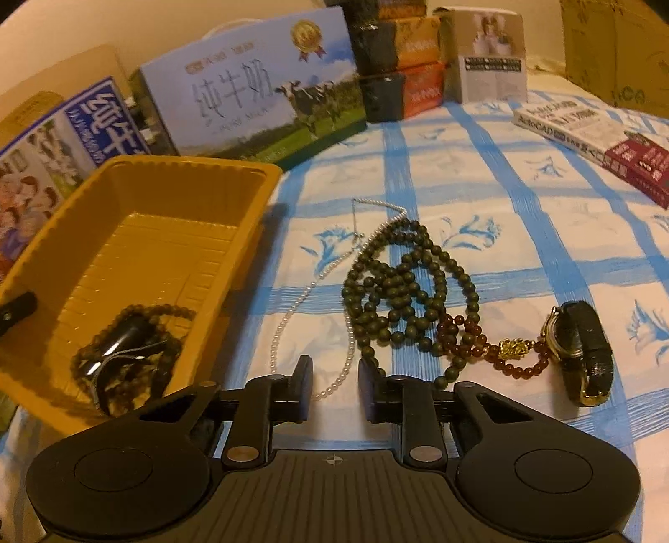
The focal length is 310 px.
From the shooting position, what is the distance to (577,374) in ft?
0.429

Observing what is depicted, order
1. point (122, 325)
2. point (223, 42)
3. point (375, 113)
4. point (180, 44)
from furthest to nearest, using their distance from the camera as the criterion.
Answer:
point (180, 44), point (375, 113), point (223, 42), point (122, 325)

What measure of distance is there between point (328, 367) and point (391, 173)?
22.2 centimetres

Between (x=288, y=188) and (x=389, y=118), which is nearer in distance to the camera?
(x=288, y=188)

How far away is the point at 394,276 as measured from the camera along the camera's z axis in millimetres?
202

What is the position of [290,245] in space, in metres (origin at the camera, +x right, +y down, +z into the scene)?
(-0.037, -0.037, 0.266)

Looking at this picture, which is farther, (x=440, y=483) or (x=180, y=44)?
(x=180, y=44)

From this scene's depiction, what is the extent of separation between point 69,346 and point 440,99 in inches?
24.02

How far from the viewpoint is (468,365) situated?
0.518 ft

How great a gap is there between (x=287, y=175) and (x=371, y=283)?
22.4 centimetres

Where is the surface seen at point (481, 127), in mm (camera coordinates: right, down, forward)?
(204, -222, 356)

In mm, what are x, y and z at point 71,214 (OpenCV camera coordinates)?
(-251, -70, 213)

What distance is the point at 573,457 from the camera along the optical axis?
0.044 m

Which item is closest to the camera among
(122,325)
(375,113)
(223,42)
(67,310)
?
(122,325)

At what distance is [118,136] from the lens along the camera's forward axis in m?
0.281

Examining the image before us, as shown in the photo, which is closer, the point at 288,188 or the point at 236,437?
the point at 236,437

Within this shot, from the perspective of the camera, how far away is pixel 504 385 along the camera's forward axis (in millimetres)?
143

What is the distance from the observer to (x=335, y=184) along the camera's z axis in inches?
12.60

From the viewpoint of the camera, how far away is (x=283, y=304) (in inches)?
8.72

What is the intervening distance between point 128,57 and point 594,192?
154.2cm

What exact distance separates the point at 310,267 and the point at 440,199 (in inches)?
5.22

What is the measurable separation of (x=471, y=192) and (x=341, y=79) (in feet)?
0.795

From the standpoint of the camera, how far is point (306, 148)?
1.225 ft
